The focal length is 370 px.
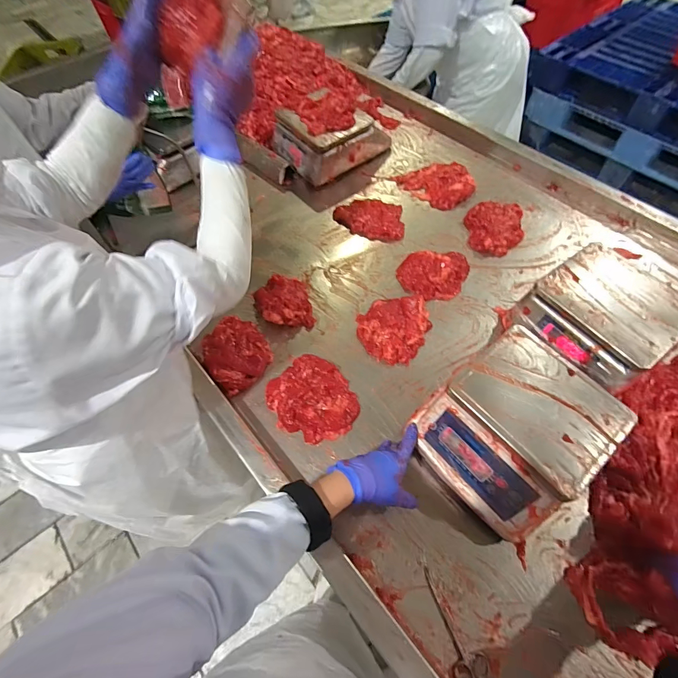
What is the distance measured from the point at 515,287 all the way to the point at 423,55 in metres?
1.001

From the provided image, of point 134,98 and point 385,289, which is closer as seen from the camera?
point 134,98

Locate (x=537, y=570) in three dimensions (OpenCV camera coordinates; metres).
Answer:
(0.291, 0.340, 0.540)

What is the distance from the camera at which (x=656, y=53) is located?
173.8 centimetres

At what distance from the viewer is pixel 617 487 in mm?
581

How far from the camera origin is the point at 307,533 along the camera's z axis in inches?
16.50

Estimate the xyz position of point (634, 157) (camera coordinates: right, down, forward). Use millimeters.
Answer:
(1411, -869, 1757)

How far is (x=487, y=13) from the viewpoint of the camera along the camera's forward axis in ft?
4.076

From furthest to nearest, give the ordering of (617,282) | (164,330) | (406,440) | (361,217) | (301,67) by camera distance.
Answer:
1. (301,67)
2. (361,217)
3. (617,282)
4. (406,440)
5. (164,330)

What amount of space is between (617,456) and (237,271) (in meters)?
0.671

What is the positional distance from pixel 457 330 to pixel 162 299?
56.5 centimetres

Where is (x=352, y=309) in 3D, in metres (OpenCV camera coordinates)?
(0.029, -0.065, 0.799)

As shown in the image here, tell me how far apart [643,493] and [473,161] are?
0.869 metres

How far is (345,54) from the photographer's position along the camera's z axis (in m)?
1.936

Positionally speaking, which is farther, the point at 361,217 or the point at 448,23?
the point at 448,23

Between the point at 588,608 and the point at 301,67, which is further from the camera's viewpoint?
the point at 301,67

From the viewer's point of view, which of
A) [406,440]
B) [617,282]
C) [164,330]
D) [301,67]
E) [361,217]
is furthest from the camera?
[301,67]

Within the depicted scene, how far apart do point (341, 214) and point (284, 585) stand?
3.861 feet

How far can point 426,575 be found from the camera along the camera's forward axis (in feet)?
1.767

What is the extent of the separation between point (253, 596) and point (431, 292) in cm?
63.3

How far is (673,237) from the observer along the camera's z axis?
830 mm

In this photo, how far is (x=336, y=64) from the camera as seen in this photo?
1238 millimetres

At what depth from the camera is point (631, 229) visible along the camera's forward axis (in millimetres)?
884
